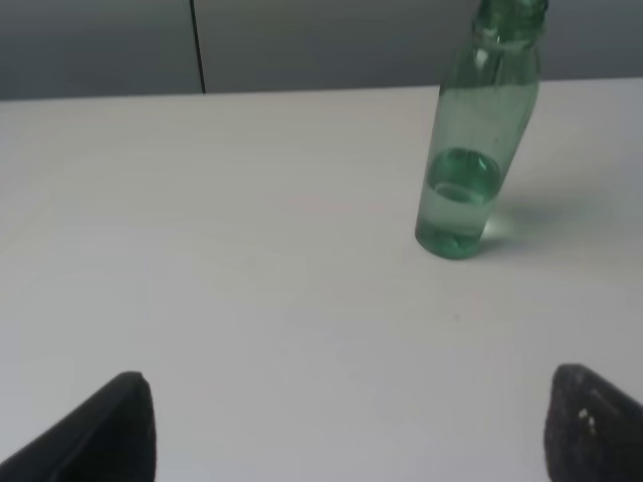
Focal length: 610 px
Relative to the camera, point (177,430) sits at a depth of 15.6 inches.
The camera is separated from point (99,202) by 21.1 inches.
Between point (509,145) and point (212,213), the greater distance from the camera belongs to point (212,213).
